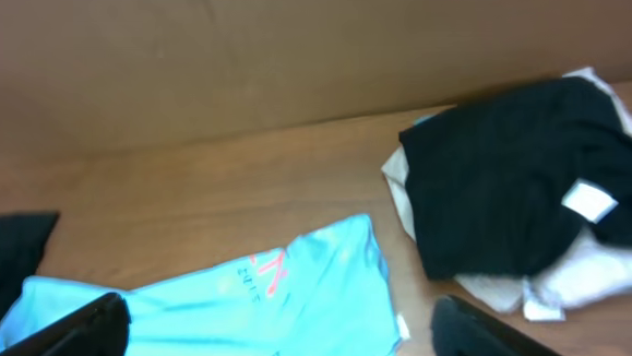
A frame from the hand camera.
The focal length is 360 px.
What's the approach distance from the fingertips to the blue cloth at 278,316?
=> Roughly 12.0in.
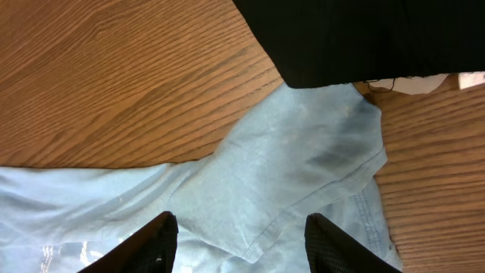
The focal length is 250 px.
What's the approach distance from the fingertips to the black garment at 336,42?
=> Roughly 1.5in.
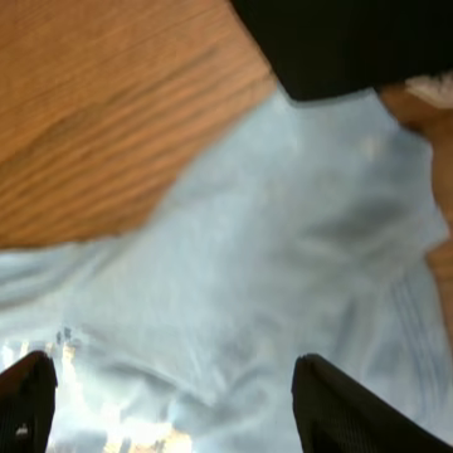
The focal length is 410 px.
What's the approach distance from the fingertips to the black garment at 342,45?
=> Roughly 2.1in.
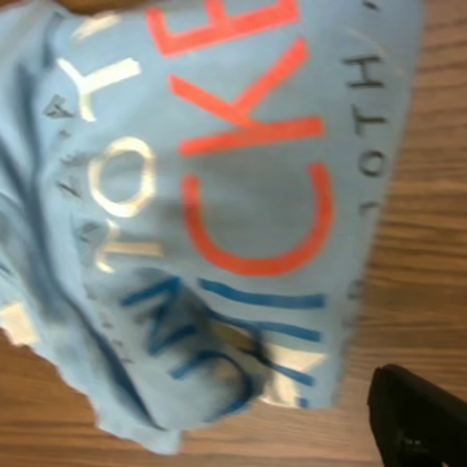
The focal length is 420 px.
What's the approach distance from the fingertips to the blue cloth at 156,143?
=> Roughly 4.4in.
